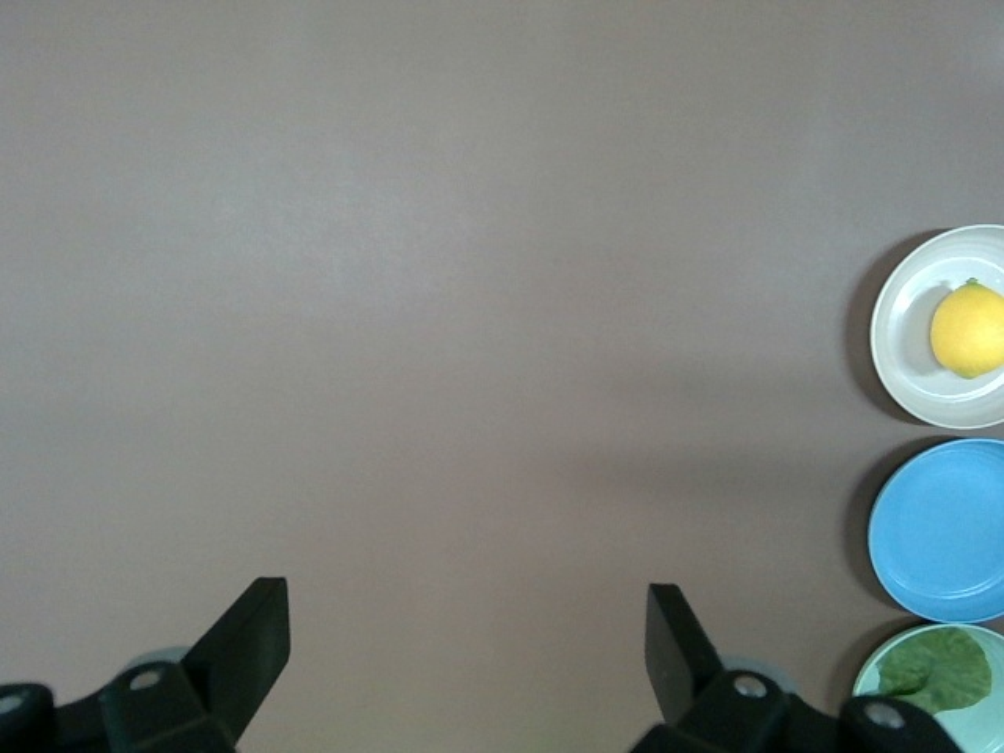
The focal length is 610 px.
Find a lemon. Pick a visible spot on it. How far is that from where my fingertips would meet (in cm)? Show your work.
Where the fingertips would meet: pixel (468, 613), depth ≈ 16.4 cm
Lemon: pixel (968, 330), depth ≈ 55.5 cm
Ahead = object depth − fingertip depth = 55.5 − 16.4 = 39.1 cm
Right of the fingertips ≈ 43.6 cm
Down from the fingertips ≈ -11.1 cm
Total distance = √(ahead² + right² + down²) = √(39.1² + 43.6² + (-11.1)²) = 59.6 cm
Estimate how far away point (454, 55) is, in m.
0.587
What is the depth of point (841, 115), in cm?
58.7
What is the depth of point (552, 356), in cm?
62.4
